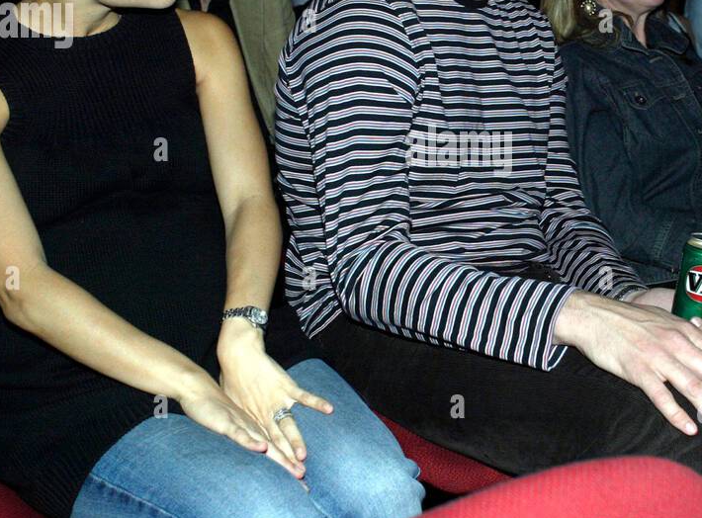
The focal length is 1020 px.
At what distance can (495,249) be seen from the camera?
181 cm

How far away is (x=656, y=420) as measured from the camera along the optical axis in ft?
4.48

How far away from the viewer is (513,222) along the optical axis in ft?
6.06

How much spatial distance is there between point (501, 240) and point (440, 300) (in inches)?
15.0

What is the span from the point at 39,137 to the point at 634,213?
1.19 metres

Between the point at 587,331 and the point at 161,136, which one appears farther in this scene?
the point at 161,136

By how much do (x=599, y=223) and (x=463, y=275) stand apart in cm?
59

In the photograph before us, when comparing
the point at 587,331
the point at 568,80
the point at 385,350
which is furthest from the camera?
the point at 568,80

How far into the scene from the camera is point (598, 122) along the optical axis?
83.3 inches

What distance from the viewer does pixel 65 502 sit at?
1476mm

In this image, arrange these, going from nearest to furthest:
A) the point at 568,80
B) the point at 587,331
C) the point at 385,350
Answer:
the point at 587,331 → the point at 385,350 → the point at 568,80

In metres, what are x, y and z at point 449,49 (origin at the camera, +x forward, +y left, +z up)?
(1.73, -0.17, 0.36)

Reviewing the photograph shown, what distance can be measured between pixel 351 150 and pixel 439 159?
202mm

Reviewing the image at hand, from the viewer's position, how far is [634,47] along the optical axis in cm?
224

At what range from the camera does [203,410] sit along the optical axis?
4.85 feet

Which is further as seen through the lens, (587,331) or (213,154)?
(213,154)

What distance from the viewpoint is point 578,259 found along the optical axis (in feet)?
6.06

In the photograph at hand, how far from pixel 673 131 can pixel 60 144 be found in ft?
4.16

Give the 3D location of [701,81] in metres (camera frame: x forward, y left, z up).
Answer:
(2.35, -0.83, 0.42)

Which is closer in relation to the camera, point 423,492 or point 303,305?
point 423,492

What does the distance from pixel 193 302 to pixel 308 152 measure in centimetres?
33

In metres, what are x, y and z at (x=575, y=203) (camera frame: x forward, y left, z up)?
(1.97, -0.44, 0.11)

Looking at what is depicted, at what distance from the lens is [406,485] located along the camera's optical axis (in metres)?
1.49
